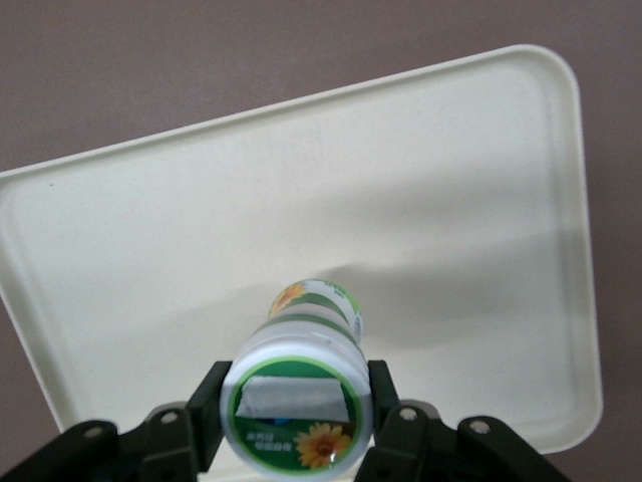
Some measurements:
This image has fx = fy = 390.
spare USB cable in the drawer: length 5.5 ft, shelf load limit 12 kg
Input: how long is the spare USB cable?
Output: The spare USB cable is 5.5 ft long.
Input: Work out how far point (173, 164) is from the camera's viewpoint. (Unit: cm) Tell me briefly.
Output: It's 24.6 centimeters away.
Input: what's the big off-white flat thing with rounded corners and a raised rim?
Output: a tray
Input: the depth at point (557, 122), in cm? Tell me briefly.
Output: It's 22.8 centimeters away.
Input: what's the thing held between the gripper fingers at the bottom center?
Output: a small white plastic container with a green label
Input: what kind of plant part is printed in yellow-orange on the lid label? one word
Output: flower
Input: What's the distance to point (207, 129) from the camera position, in cm? Tell me briefly.
Output: Maybe 24.0 centimeters.
Input: At what distance from the camera does the point at (298, 397) appear, in cm? Tell me briefly.
Output: Roughly 12.6 centimeters.
